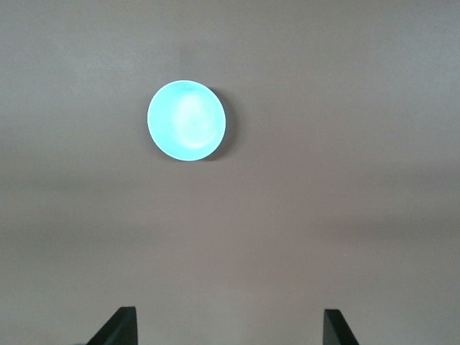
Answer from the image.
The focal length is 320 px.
The light blue bowl has a width of 5 in.
